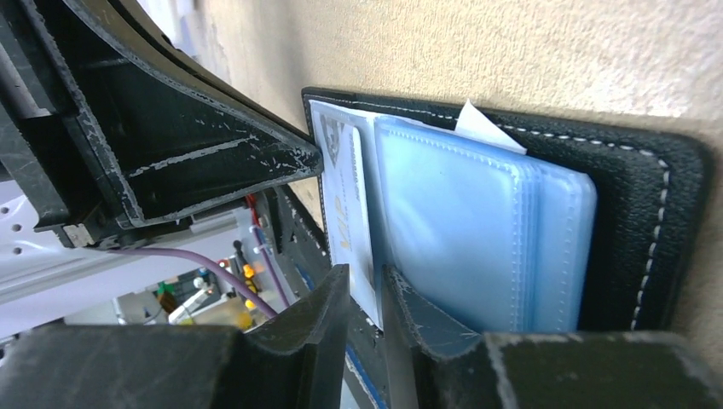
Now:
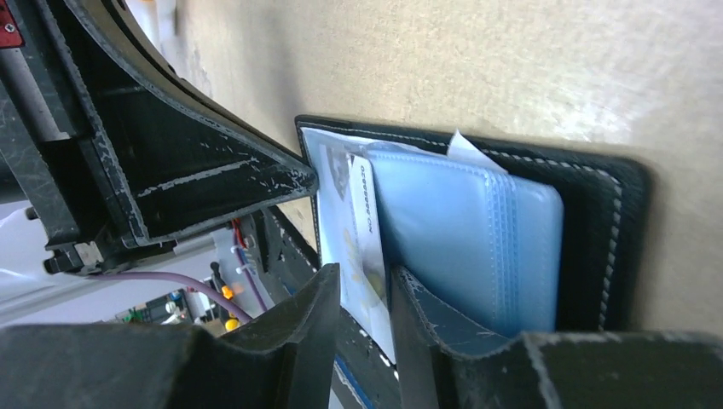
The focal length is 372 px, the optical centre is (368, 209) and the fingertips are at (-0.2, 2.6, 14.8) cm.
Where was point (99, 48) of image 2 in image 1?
[74, 16]
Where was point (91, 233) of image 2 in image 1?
[81, 215]
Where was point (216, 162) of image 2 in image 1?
[212, 140]
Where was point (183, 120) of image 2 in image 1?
[174, 95]
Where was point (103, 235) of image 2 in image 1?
[95, 216]
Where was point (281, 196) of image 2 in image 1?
[284, 176]
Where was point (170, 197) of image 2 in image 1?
[165, 177]
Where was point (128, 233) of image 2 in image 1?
[122, 214]
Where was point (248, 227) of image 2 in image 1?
[262, 207]
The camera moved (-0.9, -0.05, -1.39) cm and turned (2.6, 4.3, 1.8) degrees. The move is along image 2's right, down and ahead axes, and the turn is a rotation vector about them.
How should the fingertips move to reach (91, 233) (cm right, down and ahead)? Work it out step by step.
Match in image 1: (81, 215)
Lens distortion: small
With the camera's turn undone = (81, 215) rotated by (-2.6, -4.3, -1.8) degrees = (33, 243)
Shift in x = 33 - 91 = -58 px
Pixels from centre = 33 - 368 = -335 px
Depth = (focal length × move right - pixels from centre × move ahead) / shift = (372 × (-0.9) - (-335) × (-1.39)) / (-58) = (-334.8 - 465.65) / (-58) = -800.45 / (-58) = 13.8 cm
Right of the camera = (x - centre x) × depth / focal length = (91 - 368) × 13.8 / 372 = -10.3 cm
Down from the camera = (y - centre y) × depth / focal length = (233 - 209) × 13.8 / 372 = 0.9 cm
From the fingertips = (right, down, depth) - fingertips = (-10.3, 0.9, 13.8) - (-0.2, 2.6, 14.8) = (-10.1, -1.7, -1.0) cm
Between the fingers? no
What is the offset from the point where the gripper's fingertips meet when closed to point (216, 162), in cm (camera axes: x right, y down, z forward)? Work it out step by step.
Match in image 1: (212, 140)
Lens distortion: small
With the camera's turn undone = (212, 140) rotated by (-2.6, -4.3, -1.8) degrees = (177, 161)
Shift in x = 177 - 216 = -39 px
Pixels from centre = 177 - 368 = -191 px
Depth = (focal length × move right - pixels from centre × move ahead) / shift = (372 × (-0.9) - (-191) × (-1.39)) / (-39) = (-334.8 - 265.49) / (-39) = -600.29 / (-39) = 15.4 cm
Right of the camera = (x - centre x) × depth / focal length = (216 - 368) × 15.4 / 372 = -6.3 cm
Down from the camera = (y - centre y) × depth / focal length = (162 - 209) × 15.4 / 372 = -1.9 cm
From the fingertips = (right, down, depth) - fingertips = (-6.3, -1.9, 15.4) - (-0.2, 2.6, 14.8) = (-6.1, -4.5, 0.6) cm
Between the fingers? no
